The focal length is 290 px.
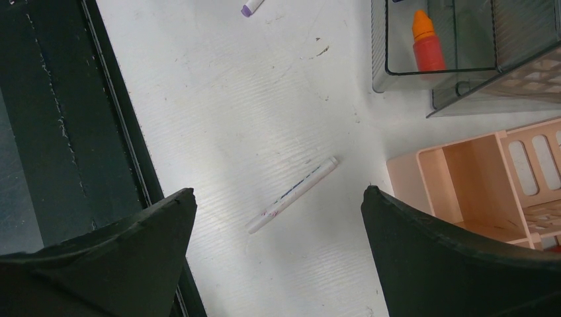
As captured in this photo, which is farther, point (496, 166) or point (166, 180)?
point (166, 180)

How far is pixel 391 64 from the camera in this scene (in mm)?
317

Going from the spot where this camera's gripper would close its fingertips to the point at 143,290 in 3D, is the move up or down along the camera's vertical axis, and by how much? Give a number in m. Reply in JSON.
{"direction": "down", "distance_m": 0.025}

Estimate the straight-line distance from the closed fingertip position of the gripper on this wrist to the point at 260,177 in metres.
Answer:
0.17

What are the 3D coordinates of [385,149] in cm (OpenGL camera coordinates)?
(11.4, 1.3, -31.1)

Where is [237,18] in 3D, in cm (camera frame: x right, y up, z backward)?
(-5.1, 17.0, -33.8)

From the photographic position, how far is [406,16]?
320mm

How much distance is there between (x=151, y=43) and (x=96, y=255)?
13.35 inches

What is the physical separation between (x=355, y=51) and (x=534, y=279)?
1.021ft

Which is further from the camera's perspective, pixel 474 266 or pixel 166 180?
pixel 166 180

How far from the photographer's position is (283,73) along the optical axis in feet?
1.07

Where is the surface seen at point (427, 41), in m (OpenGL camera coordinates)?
(0.125, 0.102, -0.241)

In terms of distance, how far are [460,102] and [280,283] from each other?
0.839ft

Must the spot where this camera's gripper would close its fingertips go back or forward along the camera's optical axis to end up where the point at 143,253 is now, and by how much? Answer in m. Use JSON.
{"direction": "back", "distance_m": 0.056}

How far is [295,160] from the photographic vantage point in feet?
1.04

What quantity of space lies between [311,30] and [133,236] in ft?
1.01

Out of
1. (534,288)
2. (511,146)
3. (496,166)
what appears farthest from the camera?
(511,146)

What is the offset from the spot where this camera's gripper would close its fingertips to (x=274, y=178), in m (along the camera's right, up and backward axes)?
(-0.006, -0.002, -0.169)

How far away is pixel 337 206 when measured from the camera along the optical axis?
0.31m

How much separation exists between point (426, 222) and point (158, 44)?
0.36 metres

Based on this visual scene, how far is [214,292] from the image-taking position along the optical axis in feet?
1.03

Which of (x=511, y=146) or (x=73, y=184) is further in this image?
(x=73, y=184)

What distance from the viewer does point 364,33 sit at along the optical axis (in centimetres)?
32.3

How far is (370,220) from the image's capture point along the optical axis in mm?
136

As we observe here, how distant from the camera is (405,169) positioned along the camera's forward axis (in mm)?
253

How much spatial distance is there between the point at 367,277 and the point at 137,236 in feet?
0.89

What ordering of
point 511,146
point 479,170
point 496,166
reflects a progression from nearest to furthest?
point 496,166
point 479,170
point 511,146
